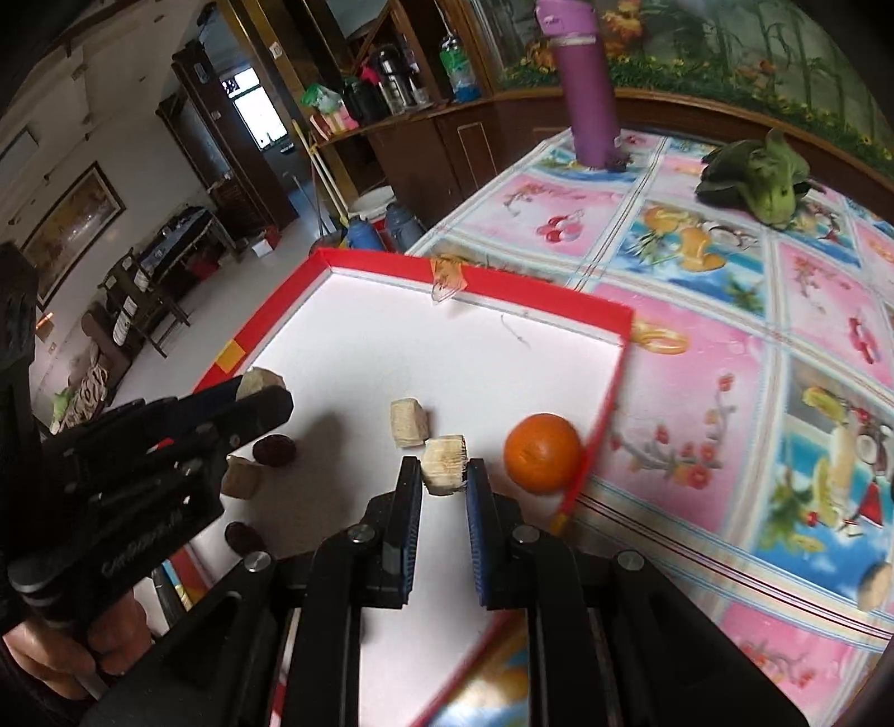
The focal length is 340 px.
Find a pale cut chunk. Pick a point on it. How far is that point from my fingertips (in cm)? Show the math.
Where the fingertips would meet: at (445, 472), depth ≈ 12.9 cm
Pale cut chunk: at (443, 470), depth ≈ 10.7 cm
Forward = object depth - fingertip depth = 10.7 - 12.9 = -2.2 cm
Right of the fingertips ≈ -0.1 cm
Down from the fingertips ≈ -0.7 cm
Total distance = √(forward² + right² + down²) = √((-2.2)² + (-0.1)² + (-0.7)²) = 2.3 cm
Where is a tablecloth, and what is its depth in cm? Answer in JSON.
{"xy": [726, 314], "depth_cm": 15.9}
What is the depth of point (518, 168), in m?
0.333
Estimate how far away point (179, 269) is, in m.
2.803
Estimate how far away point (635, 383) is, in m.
0.160
